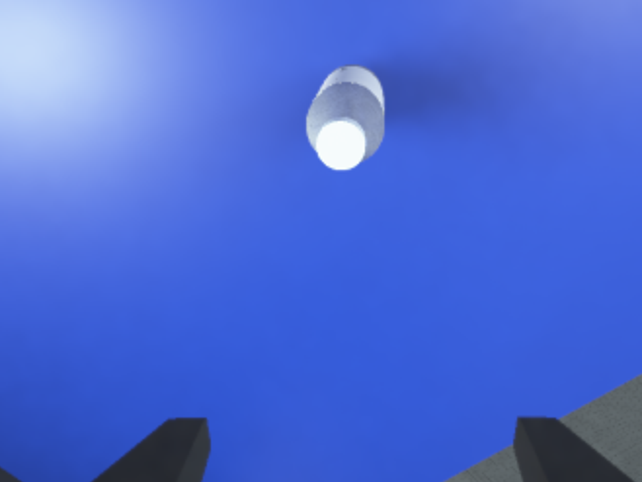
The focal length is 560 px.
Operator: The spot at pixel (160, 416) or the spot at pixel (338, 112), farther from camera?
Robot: the spot at pixel (160, 416)
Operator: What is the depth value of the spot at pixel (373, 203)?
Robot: 21.4 inches
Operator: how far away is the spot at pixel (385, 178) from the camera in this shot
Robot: 20.9 inches
